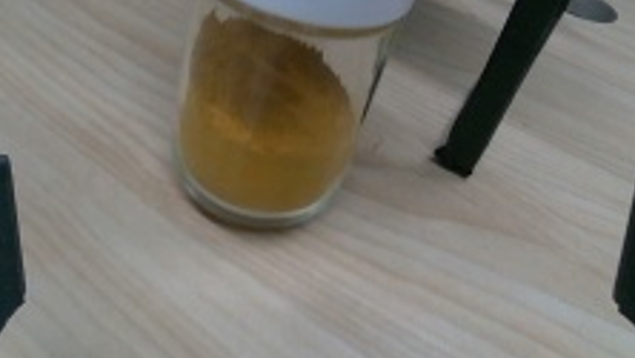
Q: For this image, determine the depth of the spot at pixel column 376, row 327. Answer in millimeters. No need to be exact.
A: 223mm
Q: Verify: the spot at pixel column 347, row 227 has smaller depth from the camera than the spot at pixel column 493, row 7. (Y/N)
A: Y
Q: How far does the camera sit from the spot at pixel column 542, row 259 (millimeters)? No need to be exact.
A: 267mm
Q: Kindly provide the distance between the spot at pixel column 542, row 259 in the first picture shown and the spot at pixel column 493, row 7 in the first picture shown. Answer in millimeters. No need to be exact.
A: 227mm
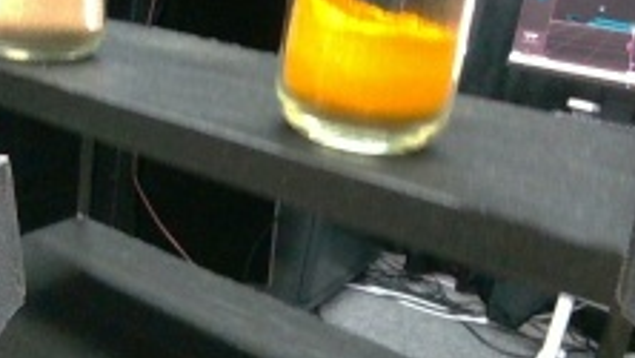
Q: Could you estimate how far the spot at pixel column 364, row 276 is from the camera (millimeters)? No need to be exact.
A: 2589mm
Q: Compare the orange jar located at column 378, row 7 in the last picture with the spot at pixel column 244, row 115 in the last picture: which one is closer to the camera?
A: the orange jar located at column 378, row 7 in the last picture
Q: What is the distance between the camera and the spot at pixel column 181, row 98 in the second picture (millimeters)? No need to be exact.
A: 234mm
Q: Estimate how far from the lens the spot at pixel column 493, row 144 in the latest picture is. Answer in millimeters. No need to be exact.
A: 247mm
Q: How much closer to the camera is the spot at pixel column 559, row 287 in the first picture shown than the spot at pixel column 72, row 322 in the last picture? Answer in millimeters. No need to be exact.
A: 255mm
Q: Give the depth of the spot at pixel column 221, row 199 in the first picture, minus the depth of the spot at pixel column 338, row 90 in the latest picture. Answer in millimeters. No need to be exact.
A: 45mm
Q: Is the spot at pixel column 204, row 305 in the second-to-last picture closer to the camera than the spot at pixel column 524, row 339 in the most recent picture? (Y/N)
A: Y
